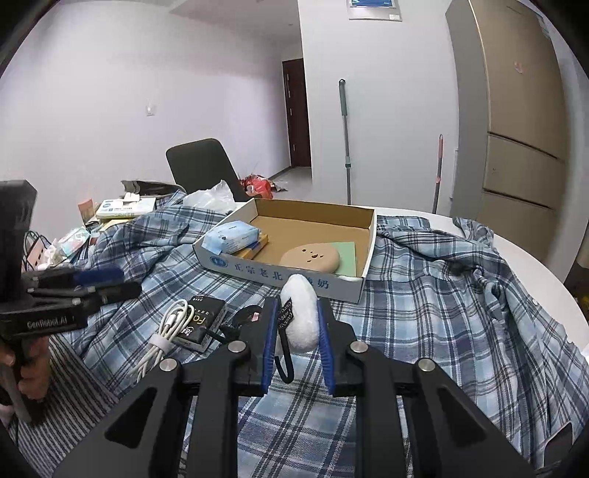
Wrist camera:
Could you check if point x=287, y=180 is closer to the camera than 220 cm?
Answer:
nope
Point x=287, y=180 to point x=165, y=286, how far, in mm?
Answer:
about 3398 mm
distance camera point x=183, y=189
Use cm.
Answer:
about 60.7 cm
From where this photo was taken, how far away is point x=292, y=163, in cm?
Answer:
about 416.4 cm
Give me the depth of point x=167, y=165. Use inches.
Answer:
about 66.8 in
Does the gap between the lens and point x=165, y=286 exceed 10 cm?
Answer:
yep
